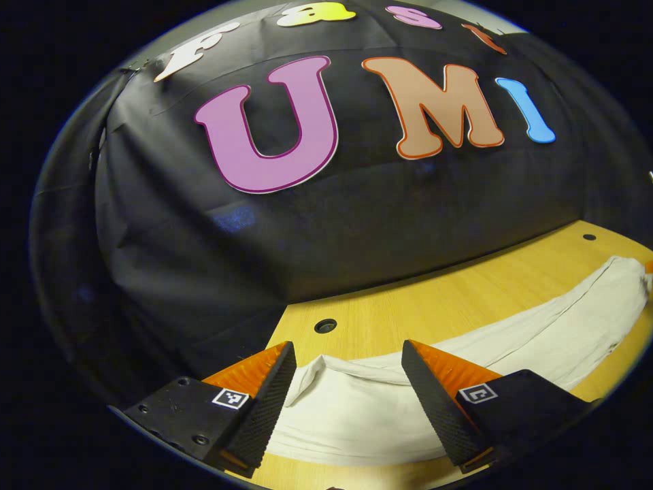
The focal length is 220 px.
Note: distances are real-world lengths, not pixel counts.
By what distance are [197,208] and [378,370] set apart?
0.509 metres

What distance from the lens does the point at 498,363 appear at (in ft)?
0.606

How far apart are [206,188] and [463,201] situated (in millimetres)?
579

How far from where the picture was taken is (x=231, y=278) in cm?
50.6

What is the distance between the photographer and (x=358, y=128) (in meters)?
0.362

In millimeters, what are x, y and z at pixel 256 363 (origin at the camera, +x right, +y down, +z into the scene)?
(-41, 75, 102)

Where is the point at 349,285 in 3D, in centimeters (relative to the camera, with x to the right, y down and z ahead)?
(5.8, 11.5, 53.4)

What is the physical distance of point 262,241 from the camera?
0.476 m

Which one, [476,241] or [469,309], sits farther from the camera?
[476,241]

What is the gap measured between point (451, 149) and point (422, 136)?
0.075 meters

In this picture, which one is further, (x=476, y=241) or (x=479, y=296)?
(x=476, y=241)

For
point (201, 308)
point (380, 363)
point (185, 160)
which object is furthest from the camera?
point (201, 308)

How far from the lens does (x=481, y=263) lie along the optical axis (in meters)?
0.468

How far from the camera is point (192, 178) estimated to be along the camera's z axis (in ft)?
1.325

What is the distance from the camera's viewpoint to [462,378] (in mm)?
71

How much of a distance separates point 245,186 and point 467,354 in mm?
529

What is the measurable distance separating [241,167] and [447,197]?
0.445m

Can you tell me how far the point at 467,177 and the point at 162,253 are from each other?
0.769 metres

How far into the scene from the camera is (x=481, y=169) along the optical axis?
1.243 ft

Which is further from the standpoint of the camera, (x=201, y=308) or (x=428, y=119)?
(x=201, y=308)

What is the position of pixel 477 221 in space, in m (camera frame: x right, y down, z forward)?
(0.365, -0.067, 0.434)

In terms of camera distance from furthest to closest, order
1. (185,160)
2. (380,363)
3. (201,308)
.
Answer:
(201,308) > (185,160) > (380,363)

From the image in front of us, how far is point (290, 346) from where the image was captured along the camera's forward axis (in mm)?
129
